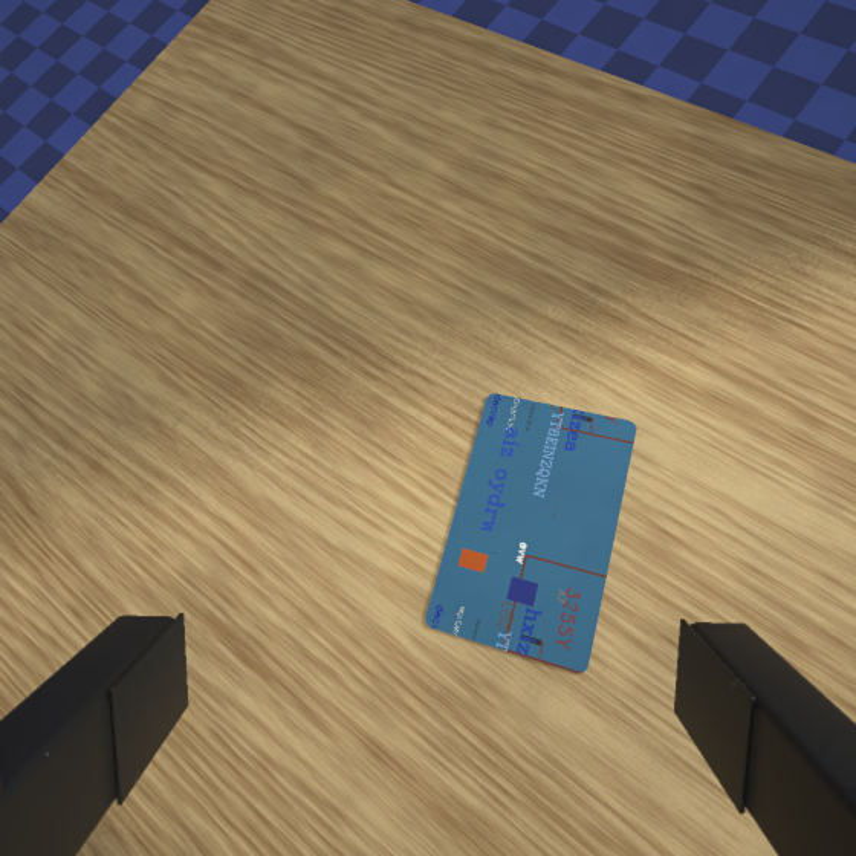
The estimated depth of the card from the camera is 20.7 cm.
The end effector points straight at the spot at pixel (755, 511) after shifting 10.5 cm to the right and 0.3 cm up.
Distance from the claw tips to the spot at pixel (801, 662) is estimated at 13.4 cm.
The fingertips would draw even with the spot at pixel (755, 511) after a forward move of 8.9 cm.
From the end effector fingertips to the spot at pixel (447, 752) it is 10.0 cm.
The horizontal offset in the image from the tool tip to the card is 3.5 cm to the right.
